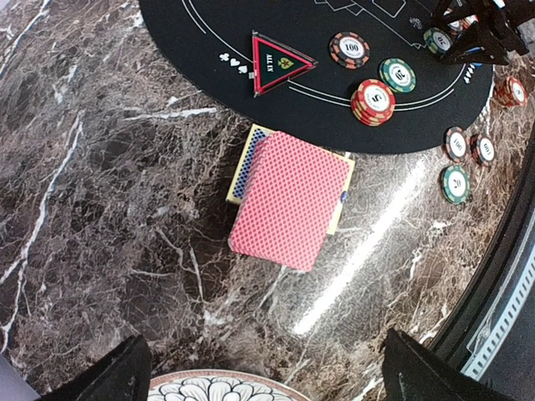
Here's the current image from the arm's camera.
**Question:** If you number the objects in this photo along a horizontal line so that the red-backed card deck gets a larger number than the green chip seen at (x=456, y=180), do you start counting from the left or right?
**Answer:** right

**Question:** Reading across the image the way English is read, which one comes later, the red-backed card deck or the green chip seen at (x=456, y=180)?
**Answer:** the green chip

